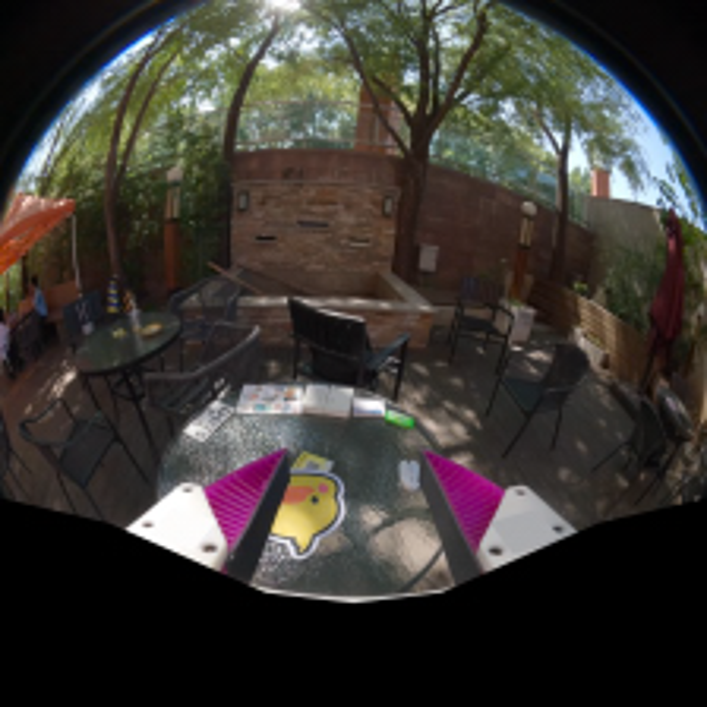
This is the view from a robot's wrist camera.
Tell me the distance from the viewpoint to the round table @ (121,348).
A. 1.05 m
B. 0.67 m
A
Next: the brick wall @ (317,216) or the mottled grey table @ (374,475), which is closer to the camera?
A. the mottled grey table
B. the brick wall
A
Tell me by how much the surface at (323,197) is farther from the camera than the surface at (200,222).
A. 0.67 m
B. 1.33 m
A
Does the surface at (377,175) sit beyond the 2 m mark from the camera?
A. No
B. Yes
B
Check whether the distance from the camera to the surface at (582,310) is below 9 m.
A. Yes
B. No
A
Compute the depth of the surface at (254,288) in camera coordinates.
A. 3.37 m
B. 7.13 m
A
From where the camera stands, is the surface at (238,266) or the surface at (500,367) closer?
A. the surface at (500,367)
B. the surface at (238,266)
A
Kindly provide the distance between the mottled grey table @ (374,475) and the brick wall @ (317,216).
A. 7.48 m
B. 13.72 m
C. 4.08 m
C
